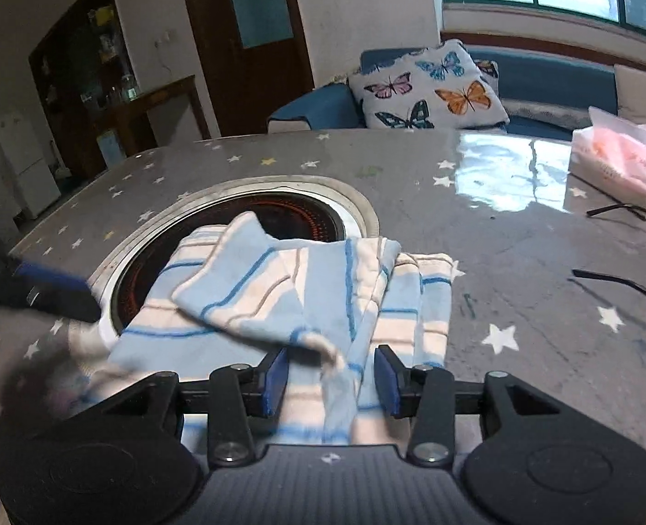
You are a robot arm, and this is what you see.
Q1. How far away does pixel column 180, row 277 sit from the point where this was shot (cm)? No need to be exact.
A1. 25

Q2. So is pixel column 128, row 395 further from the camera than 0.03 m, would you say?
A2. Yep.

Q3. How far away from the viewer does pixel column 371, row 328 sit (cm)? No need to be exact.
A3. 18

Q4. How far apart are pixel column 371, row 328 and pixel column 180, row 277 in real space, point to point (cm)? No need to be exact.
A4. 15

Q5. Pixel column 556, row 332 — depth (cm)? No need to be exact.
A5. 17

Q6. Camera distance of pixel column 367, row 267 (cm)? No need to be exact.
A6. 21

